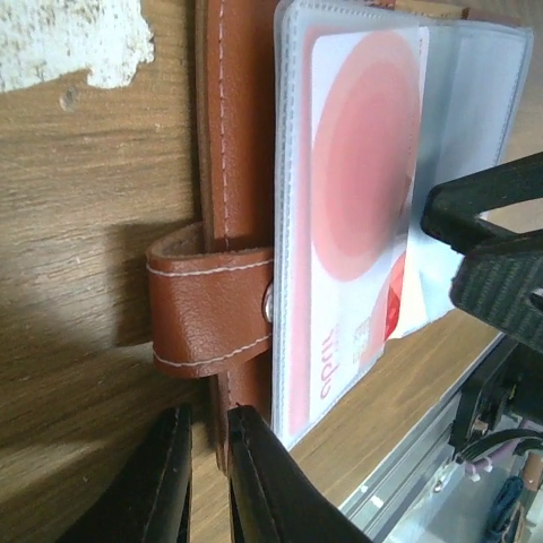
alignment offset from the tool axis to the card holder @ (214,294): 0.001 m right, 0.037 m up
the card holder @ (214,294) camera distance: 0.075 m
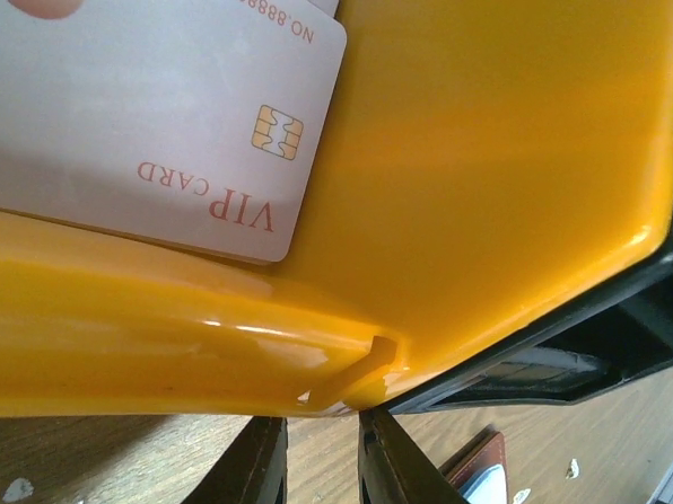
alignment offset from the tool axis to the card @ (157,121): 0.030 m left, 0.063 m up
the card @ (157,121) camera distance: 0.079 m
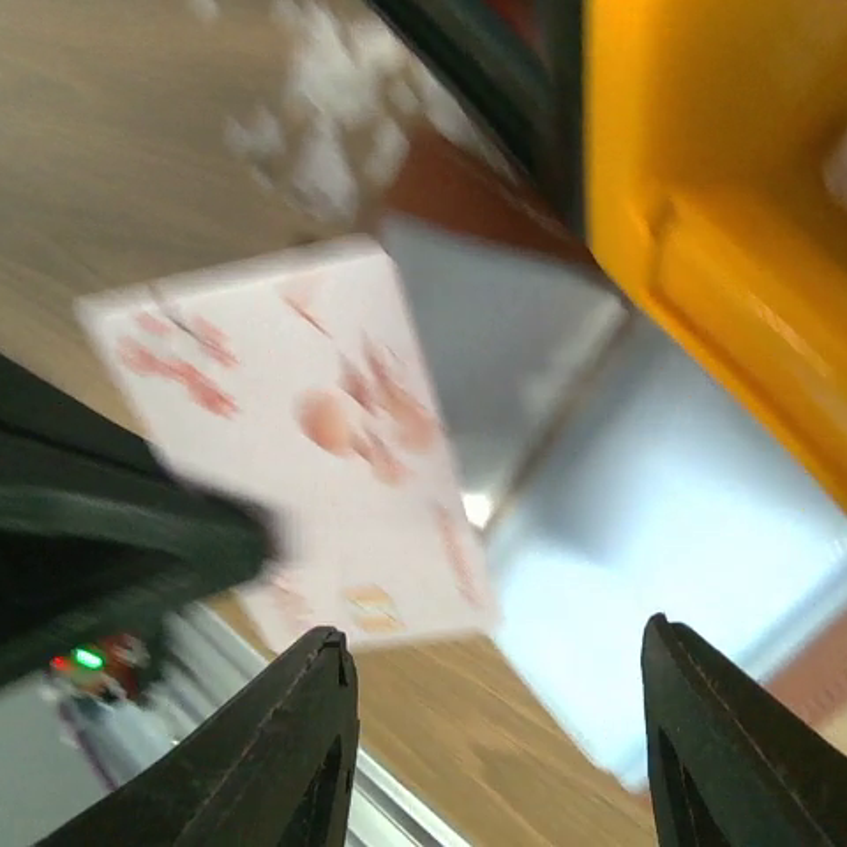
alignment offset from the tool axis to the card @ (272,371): 0.039 m left, 0.028 m up
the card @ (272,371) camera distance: 0.119 m
